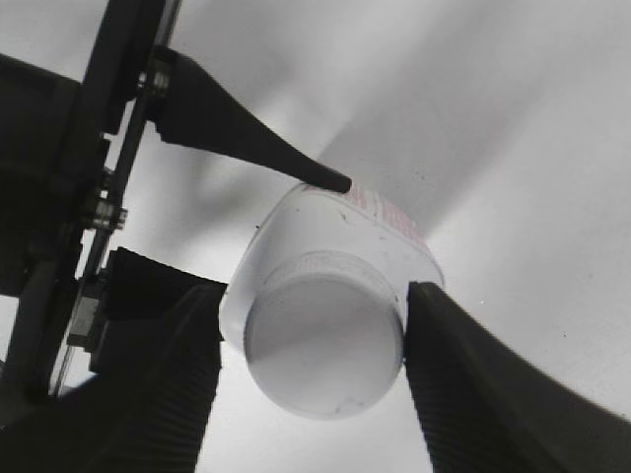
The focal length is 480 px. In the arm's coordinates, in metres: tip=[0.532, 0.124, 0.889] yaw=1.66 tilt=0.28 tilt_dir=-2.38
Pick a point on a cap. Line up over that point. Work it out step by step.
Cap: pixel (323, 348)
Where the gripper would land: (313, 320)
Error right in the picture ≈ 0.004 m
Error up in the picture ≈ -0.003 m
Picture right, in the arm's axes = (cos(yaw), sin(yaw)) = (cos(1.66), sin(1.66)) = (-0.089, 0.996)
Picture up, in the arm's axes = (-sin(yaw), cos(yaw)) = (-0.996, -0.089)
Move = error right · picture right + error up · picture up = 0.004 · (-0.089, 0.996) + (-0.003) · (-0.996, -0.089) = (0.003, 0.004) m
Target = tip + move = (0.532, 0.124) + (0.003, 0.004) = (0.535, 0.128) m
Length of the move = √(0.003² + 0.004²) = 0.005 m
Lined up before moving (within 0.02 m)? 0.005 < 0.02, so yes
